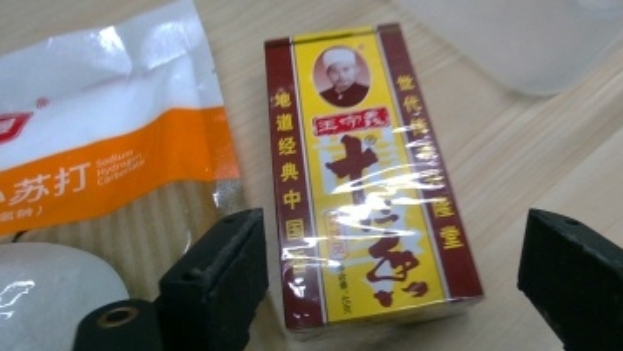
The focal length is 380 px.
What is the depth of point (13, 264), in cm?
12.5
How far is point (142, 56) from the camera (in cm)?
17.8
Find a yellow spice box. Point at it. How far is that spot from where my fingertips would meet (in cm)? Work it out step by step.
Where the fingertips would meet: pixel (393, 235), depth ≈ 11.4 cm
Yellow spice box: pixel (369, 173), depth ≈ 12.9 cm
Forward = object depth - fingertip depth = 12.9 - 11.4 = 1.5 cm
Right of the fingertips ≈ -0.7 cm
Down from the fingertips ≈ -2.0 cm
Total distance = √(forward² + right² + down²) = √(1.5² + (-0.7)² + (-2.0)²) = 2.6 cm
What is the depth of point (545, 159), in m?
0.159
